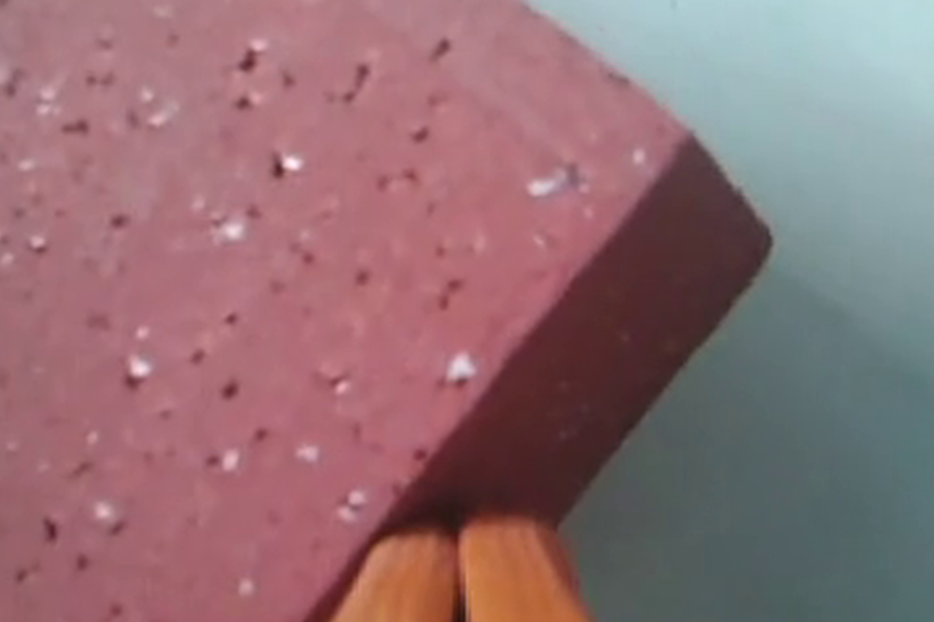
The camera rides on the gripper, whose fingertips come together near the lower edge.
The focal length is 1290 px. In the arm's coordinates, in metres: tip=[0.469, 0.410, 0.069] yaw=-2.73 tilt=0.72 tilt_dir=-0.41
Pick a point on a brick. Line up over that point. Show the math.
Brick: at (134, 231)
Going straight down, the gripper lands at: (728, 563)
Gap right in the picture ≈ -0.034 m
Gap up in the picture ≈ 0.037 m
Picture right, in the arm's axes = (cos(yaw), sin(yaw)) = (cos(-2.73), sin(-2.73)) = (-0.916, -0.400)
Picture up, in the arm's axes = (-sin(yaw), cos(yaw)) = (0.400, -0.916)
Move = gap right × picture right + gap up × picture up = -0.034 × (-0.916, -0.400) + 0.037 × (0.400, -0.916) = (0.046, -0.020) m
New position = tip + move = (0.469, 0.410) + (0.046, -0.020) = (0.515, 0.390) m
Distance to move = √(0.046² + (-0.020)²) = 0.050 m
Lined up before the move (within 0.02 m)? 0.050 ≥ 0.02, so no
